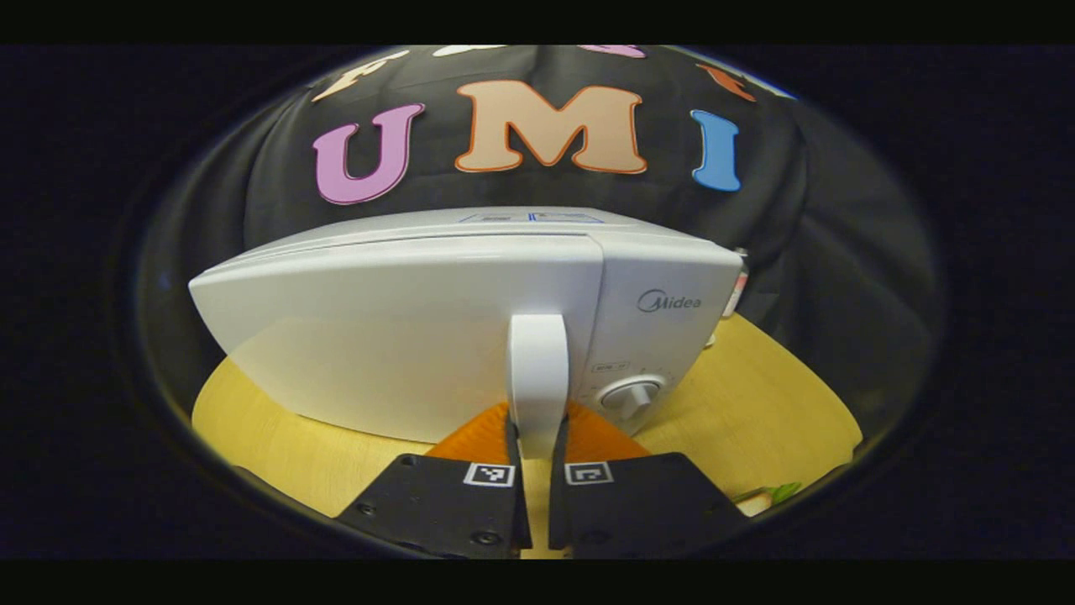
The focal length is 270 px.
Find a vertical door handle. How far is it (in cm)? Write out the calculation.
Position in the image: (537, 370)
Edges: (508, 386), (568, 386)
Apparent size = 568 − 508 = 60 px
Actual size ≈ 2.3 cm
Depth = focal length × actual size / apparent size = 270 × 2.3 / 60 = 10.3 cm
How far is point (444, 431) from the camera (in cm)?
17.3
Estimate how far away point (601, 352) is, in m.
0.125
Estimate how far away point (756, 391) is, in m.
0.262
